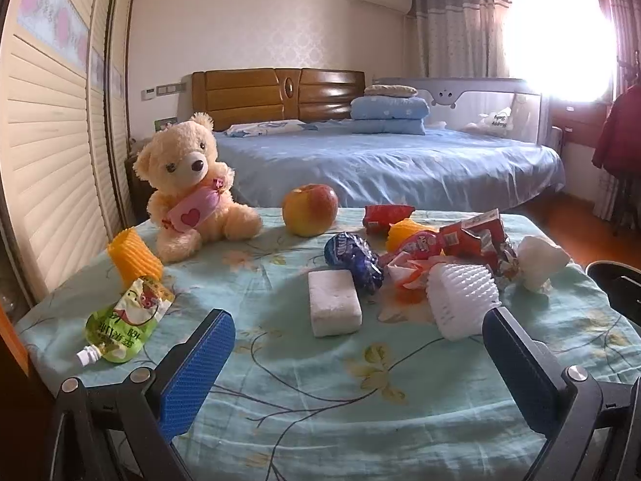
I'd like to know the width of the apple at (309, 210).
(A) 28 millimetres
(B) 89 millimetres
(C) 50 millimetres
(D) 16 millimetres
B
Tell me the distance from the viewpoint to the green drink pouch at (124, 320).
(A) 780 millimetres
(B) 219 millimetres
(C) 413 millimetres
B
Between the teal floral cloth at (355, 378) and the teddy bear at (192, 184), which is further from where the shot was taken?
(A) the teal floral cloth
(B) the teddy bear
B
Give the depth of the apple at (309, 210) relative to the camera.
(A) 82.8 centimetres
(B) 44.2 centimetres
B
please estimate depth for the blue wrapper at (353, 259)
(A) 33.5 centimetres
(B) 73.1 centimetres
A
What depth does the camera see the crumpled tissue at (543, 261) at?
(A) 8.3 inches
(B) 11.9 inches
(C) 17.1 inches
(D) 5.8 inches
B
